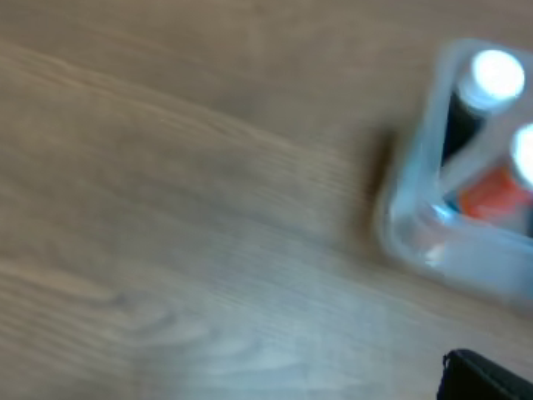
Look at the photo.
The container @ (x=479, y=254) is located 10.5in from the end effector's fingertips.
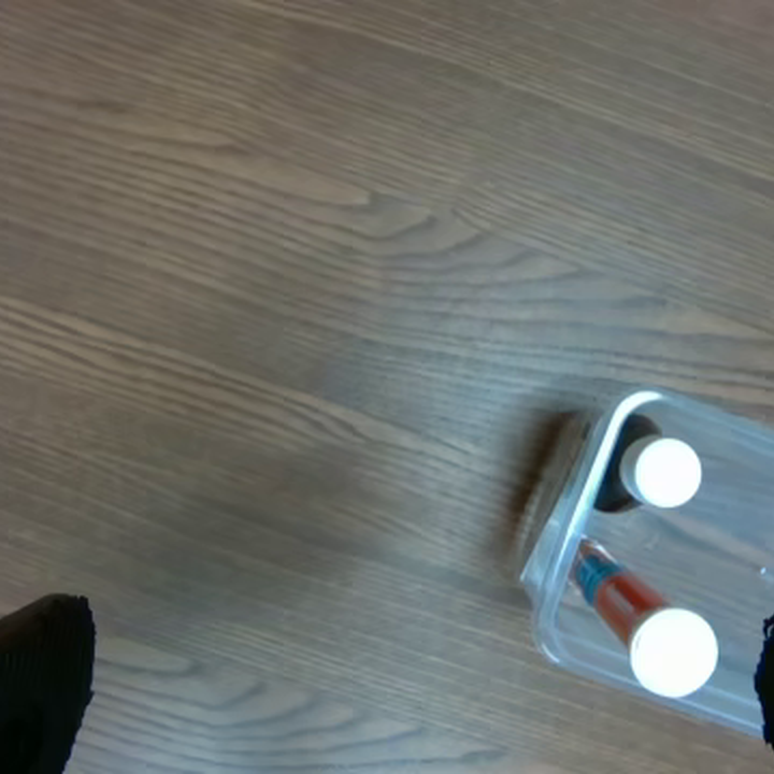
The container @ (x=772, y=545) is located 15.5in from the end effector's fingertips.
